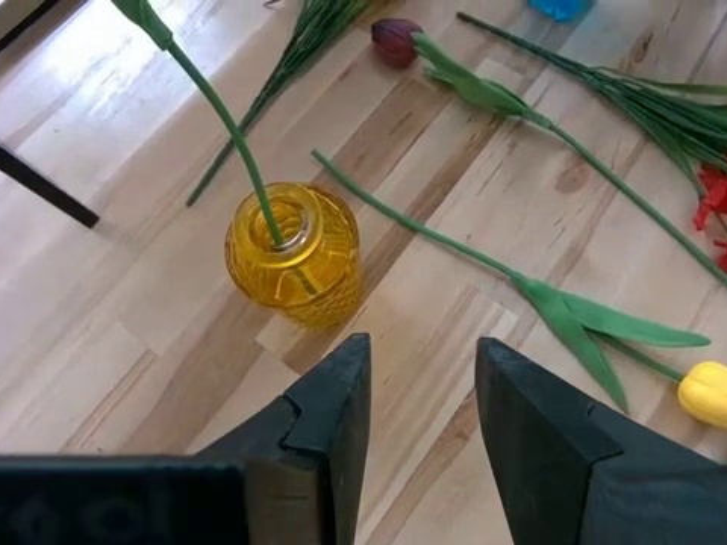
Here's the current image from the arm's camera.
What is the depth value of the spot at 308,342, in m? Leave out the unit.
0.322
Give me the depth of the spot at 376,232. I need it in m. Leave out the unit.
0.344
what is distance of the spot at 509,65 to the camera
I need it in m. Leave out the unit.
0.378
